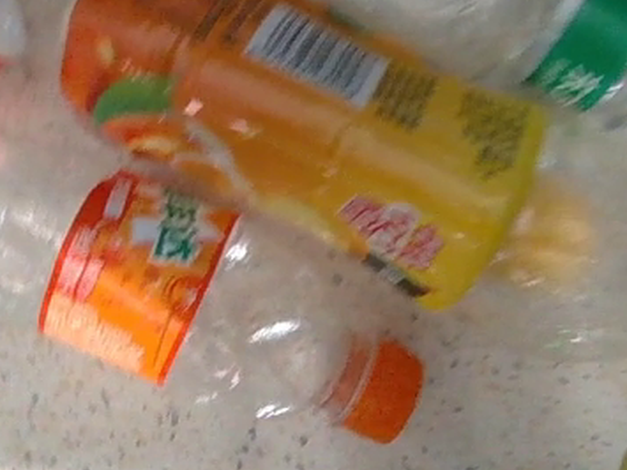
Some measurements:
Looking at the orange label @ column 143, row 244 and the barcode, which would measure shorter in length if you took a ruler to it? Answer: the barcode
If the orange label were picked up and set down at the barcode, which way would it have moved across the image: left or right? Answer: right
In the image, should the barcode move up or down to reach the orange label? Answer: down
